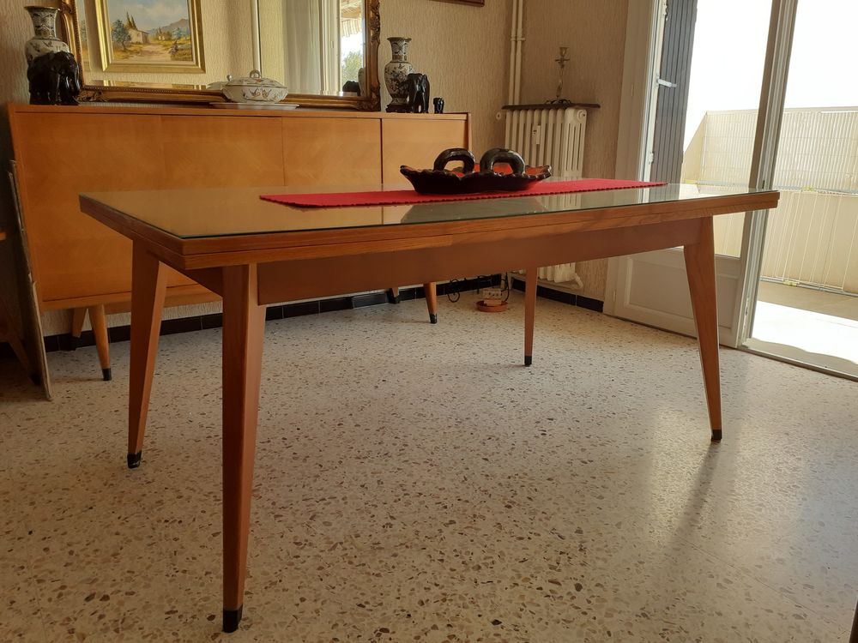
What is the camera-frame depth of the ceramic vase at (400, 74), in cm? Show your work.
Edges: (398, 36), (398, 111)
Real size parallel to the image plane: about 36.5 cm
Size in the image = 111 - 36 = 75 px
Focal length: about 670 px
Distance = focal length * real size / size in the image = 670 * 36.5 / 75 = 326.1 cm
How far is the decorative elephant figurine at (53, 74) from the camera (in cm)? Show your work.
Edges: (53, 52), (53, 105)
Real size parallel to the image plane: about 18.7 cm
Size in the image = 105 - 52 = 53 px
Distance = focal length * real size / size in the image = 670 * 18.7 / 53 = 236.4 cm
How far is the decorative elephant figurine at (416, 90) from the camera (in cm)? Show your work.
Edges: (418, 72), (418, 113)
Real size parallel to the image plane: about 19.2 cm
Size in the image = 113 - 72 = 41 px
Distance = focal length * real size / size in the image = 670 * 19.2 / 41 = 313.8 cm
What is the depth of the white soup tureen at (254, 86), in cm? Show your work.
Edges: (221, 90), (287, 88)
Real size parallel to the image plane: about 28.2 cm
Size in the image = sqrt((287 - 221)^2 + (90 - 88)^2) = 66 px
Distance = focal length * real size / size in the image = 670 * 28.2 / 66 = 286.3 cm
